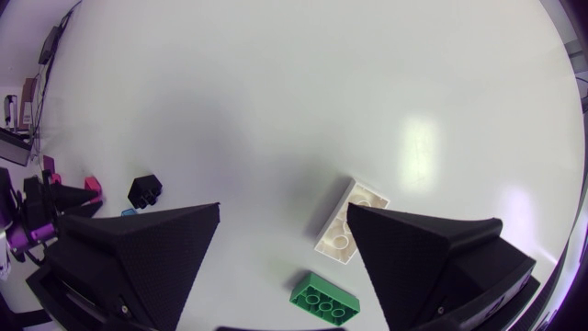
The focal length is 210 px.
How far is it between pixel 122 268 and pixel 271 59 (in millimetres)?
180

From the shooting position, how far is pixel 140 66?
206mm

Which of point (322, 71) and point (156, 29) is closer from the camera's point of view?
point (322, 71)

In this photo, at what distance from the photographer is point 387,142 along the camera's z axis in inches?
6.23

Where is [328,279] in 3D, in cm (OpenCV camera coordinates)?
(4.1, 12.1, 17.6)

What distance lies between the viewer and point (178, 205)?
0.669 ft

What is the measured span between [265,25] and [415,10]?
152mm

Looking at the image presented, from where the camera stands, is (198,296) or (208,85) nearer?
(208,85)

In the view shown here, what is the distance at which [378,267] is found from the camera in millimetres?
75

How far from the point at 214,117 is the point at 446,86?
0.22 meters

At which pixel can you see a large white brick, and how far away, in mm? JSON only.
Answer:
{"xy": [340, 241], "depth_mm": 151}

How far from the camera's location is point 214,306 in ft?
0.69

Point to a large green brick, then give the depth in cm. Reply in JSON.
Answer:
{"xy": [323, 299], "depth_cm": 16.0}

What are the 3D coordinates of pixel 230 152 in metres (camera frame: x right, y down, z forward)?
(-0.051, -0.002, 0.186)

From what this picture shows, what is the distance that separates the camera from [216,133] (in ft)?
0.61

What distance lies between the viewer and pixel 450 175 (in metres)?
0.15

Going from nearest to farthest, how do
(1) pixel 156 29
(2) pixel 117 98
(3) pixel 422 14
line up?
(3) pixel 422 14
(1) pixel 156 29
(2) pixel 117 98

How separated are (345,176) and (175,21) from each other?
259 millimetres

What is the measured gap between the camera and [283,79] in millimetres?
172
